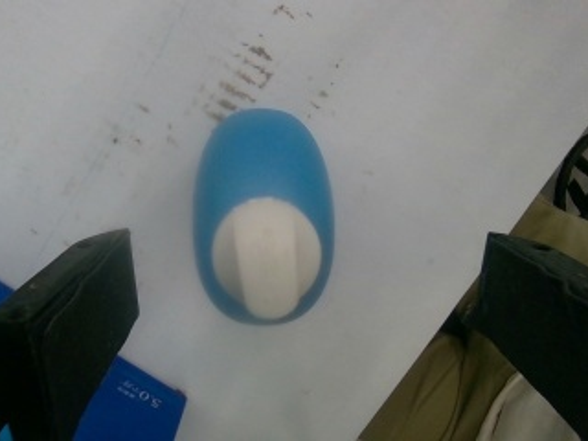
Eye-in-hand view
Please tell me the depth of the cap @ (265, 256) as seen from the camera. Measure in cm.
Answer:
~11.0 cm
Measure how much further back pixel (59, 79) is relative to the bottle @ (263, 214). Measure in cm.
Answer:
~16.1 cm
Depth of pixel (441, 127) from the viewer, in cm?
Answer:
~31.2 cm
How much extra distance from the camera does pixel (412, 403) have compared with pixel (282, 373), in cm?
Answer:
~14.6 cm
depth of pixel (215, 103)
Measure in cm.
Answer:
~29.1 cm
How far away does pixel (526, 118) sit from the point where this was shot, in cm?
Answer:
~31.8 cm
